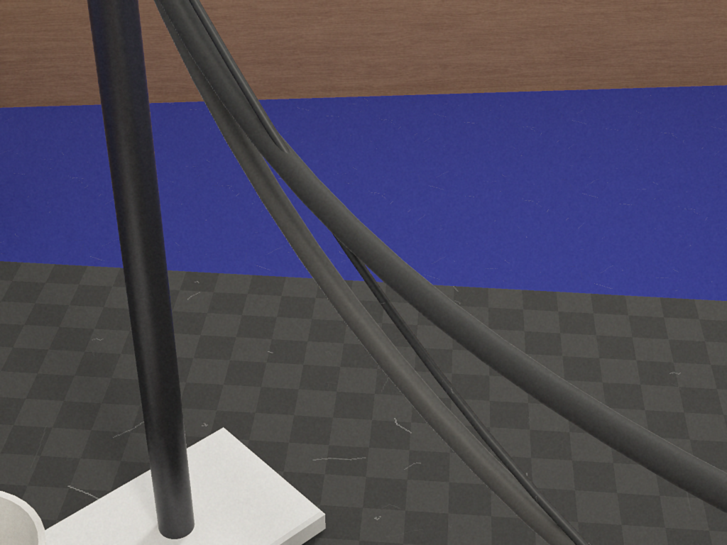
which is nearer, the spot at (694, 33) or the spot at (273, 517)
the spot at (273, 517)

I want to know how far the spot at (684, 236) is from the camera. Roughly is fine.
2.5 m

Depth reading at the spot at (522, 462)? Roughly is fine.
0.7 m

From the camera, how far is the spot at (83, 112)? Roughly is fine.
3.0 m

I wonder if the spot at (682, 309) is further away from the camera than the spot at (419, 91).
no

What's the 3D distance the spot at (419, 91) to the spot at (83, 112)? Roughly is fine.
0.9 m

How far does the spot at (684, 236) sit from the spot at (522, 462)? Roughly is fine.
2.0 m

